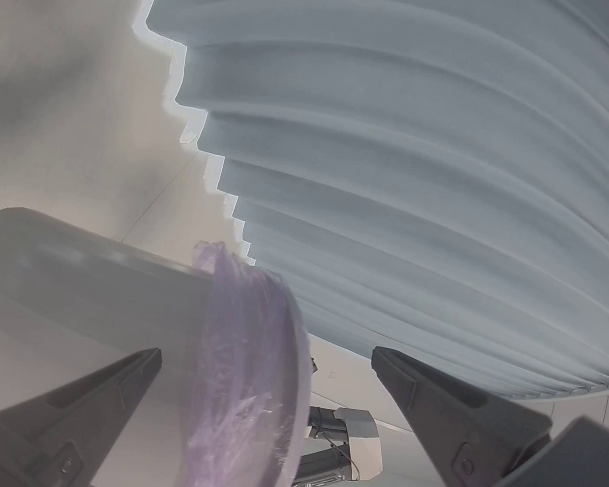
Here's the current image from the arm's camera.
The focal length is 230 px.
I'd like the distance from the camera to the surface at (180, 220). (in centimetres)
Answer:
70.0 cm
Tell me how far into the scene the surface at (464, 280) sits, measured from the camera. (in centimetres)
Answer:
64.9 cm
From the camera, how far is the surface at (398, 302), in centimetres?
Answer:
99.2 cm
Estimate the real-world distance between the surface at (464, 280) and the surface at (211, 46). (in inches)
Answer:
35.9 in
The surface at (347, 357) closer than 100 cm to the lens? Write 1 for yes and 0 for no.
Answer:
0
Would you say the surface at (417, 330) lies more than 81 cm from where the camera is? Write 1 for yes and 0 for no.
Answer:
1
